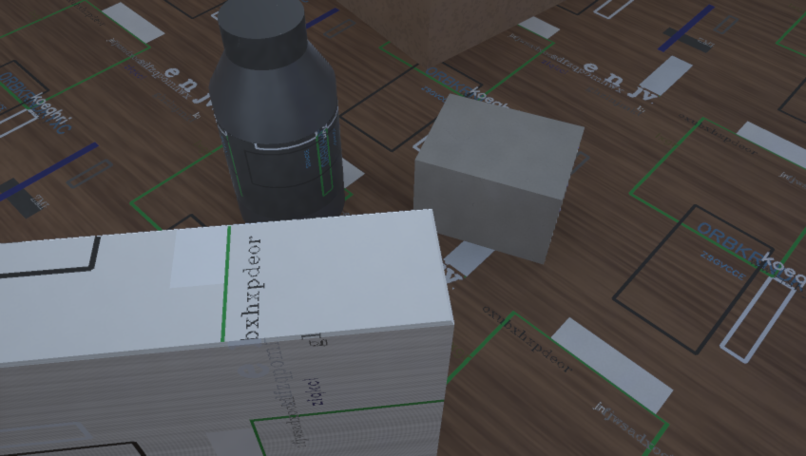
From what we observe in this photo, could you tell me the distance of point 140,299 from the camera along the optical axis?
16.6 cm

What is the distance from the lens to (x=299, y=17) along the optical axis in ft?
0.77

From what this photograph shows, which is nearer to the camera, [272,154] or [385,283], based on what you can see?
[385,283]

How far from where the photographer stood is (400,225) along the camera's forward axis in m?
0.18

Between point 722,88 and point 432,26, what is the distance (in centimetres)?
16.1

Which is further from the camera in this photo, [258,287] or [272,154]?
[272,154]

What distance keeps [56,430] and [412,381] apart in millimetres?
96

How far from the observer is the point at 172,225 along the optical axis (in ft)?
0.99

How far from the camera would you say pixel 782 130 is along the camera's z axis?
1.137 ft

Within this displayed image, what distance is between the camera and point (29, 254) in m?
0.17

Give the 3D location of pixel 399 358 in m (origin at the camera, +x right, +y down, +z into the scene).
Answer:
(-0.001, 0.033, 0.173)

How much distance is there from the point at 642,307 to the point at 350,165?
0.15 metres

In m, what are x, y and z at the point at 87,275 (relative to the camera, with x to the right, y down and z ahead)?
(-0.079, 0.012, 0.170)

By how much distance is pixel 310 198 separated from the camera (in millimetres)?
280

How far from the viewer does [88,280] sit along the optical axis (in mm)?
169

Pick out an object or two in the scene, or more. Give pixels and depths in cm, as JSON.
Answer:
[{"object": "block", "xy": [495, 176], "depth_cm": 26.6}]

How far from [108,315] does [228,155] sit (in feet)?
0.39

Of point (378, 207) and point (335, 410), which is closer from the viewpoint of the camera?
point (335, 410)
